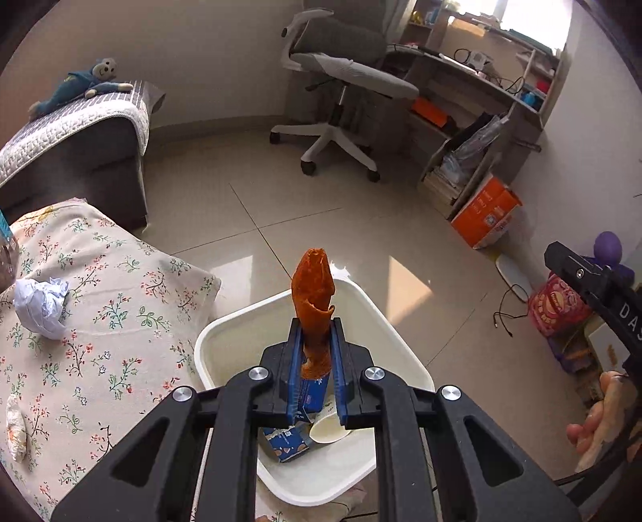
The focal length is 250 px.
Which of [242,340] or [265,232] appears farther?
[265,232]

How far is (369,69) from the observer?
65.6cm

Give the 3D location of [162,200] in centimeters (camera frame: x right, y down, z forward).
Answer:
(-52.0, -22.0, 70.0)

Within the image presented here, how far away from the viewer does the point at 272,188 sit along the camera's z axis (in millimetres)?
867

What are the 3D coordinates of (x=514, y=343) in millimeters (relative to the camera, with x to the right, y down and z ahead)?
(757, 294, 684)

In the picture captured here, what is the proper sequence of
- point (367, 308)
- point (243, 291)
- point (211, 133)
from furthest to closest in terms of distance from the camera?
point (211, 133) → point (243, 291) → point (367, 308)

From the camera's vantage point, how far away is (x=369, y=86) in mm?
698

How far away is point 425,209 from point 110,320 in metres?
1.191

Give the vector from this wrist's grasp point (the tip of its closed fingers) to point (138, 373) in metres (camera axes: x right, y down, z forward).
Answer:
(-0.179, 0.073, 0.054)

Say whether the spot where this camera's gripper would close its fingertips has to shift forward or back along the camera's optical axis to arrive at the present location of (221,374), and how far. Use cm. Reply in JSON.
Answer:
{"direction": "forward", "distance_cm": 12.0}

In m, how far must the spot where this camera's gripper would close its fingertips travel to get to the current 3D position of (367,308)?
0.194

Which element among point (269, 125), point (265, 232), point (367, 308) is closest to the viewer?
point (367, 308)

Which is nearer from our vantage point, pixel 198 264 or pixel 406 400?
pixel 406 400

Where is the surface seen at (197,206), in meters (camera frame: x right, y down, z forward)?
(-0.385, -0.192, 0.722)

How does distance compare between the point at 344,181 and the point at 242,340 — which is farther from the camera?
the point at 344,181

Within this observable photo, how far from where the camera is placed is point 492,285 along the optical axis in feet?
2.811

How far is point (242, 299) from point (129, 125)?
0.500 m

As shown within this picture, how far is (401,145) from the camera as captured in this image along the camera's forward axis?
140.3 centimetres

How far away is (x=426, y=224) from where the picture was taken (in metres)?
0.987

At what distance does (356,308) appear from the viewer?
326 millimetres

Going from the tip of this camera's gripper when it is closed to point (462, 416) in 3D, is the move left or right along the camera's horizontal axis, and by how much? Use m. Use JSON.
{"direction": "right", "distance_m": 0.041}

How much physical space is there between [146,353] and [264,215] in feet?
2.036

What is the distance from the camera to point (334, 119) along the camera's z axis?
1.033 m

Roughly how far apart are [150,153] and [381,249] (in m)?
1.078

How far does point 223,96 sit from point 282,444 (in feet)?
4.403

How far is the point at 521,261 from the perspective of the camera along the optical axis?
99.5 centimetres

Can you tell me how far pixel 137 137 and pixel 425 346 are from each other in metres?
0.898
